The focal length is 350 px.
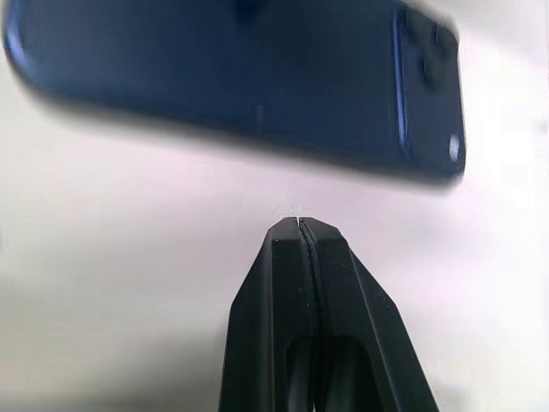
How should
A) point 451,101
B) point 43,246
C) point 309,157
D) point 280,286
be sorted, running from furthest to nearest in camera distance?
point 451,101
point 309,157
point 43,246
point 280,286

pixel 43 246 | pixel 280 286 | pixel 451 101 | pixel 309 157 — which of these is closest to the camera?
pixel 280 286

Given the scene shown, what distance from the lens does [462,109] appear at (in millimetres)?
199

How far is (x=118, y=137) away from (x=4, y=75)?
0.033 meters

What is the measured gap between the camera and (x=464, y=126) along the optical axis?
197 millimetres

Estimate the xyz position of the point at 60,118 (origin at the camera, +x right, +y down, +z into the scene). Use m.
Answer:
(-0.056, -0.023, 0.090)

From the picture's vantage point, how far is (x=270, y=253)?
0.073 meters

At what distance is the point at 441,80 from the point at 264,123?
4.78 inches

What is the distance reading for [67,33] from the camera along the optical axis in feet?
0.298

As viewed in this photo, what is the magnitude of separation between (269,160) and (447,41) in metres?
0.147

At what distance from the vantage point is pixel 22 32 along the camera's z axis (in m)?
0.087

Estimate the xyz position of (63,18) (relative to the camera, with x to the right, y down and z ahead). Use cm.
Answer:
(-5.6, -5.0, 9.1)

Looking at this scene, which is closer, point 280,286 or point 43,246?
point 280,286

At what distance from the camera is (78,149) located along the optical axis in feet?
0.300

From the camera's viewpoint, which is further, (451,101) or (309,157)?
(451,101)

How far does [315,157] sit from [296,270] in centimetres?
6.9

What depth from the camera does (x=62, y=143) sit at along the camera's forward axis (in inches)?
3.54

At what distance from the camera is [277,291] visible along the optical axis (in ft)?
0.207

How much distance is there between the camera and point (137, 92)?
3.90 inches

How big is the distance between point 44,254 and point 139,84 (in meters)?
0.053

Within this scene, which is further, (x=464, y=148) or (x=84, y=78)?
(x=464, y=148)

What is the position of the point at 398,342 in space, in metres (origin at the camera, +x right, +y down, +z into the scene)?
(0.021, 0.023, 0.061)

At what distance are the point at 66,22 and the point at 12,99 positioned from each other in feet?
0.083
